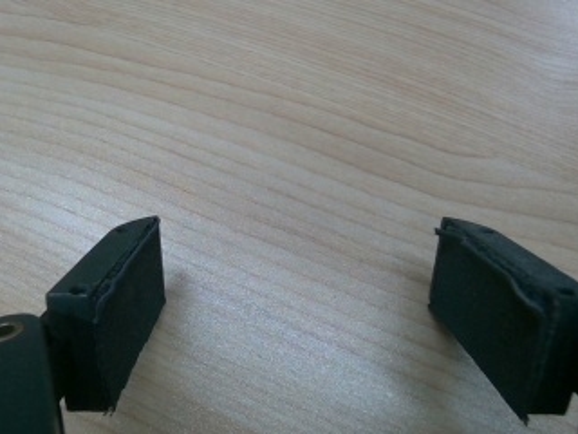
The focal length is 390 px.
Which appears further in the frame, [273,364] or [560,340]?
[273,364]

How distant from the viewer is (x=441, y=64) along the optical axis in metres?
0.152

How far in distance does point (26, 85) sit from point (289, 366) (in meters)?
0.135

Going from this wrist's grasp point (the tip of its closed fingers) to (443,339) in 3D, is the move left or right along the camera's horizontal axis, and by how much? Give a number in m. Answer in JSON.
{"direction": "right", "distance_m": 0.038}

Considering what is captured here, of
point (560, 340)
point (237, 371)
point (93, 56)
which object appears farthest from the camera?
point (93, 56)

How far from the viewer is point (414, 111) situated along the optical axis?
0.139m

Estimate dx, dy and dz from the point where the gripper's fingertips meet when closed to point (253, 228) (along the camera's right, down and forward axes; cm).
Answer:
(-1.2, -0.3, 0.1)

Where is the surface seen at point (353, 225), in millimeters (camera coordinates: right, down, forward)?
(18, 2, 116)

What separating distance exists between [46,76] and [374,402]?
15.3 centimetres

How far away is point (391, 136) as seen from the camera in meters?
0.133

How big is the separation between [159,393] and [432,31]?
6.37 inches

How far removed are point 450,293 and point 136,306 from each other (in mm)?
64

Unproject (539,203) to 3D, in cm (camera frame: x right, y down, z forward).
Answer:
(7.5, -0.4, 12.3)

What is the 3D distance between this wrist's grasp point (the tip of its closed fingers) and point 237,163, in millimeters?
32

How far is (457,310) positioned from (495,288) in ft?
0.040

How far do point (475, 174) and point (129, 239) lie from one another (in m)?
0.105

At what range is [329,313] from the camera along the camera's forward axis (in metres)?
0.103

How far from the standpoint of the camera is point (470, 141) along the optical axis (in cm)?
13.3

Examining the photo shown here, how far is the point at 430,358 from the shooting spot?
99 millimetres

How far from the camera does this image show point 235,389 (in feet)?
0.304

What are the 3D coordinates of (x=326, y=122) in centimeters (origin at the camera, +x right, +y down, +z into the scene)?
(1.2, -3.2, 13.5)

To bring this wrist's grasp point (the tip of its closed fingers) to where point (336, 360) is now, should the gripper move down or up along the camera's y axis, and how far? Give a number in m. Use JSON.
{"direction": "down", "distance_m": 0.029}

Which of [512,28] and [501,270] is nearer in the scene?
[501,270]

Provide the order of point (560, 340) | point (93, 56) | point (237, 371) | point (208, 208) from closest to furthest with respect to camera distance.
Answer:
1. point (560, 340)
2. point (237, 371)
3. point (208, 208)
4. point (93, 56)

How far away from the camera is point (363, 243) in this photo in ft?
0.372

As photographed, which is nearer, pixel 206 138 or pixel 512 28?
pixel 206 138

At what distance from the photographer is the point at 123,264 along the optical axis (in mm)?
67
